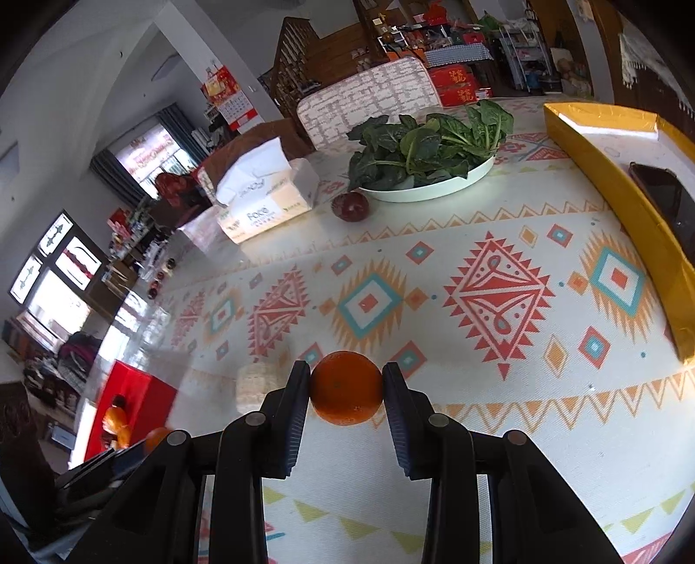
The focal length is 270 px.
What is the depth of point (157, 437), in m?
0.131
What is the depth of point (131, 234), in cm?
308.4
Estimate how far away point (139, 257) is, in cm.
335.6
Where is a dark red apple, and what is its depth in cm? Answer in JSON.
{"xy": [350, 206], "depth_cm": 24.9}
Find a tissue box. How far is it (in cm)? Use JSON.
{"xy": [265, 204], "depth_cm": 32.5}
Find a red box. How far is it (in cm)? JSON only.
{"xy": [130, 399], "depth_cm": 29.0}
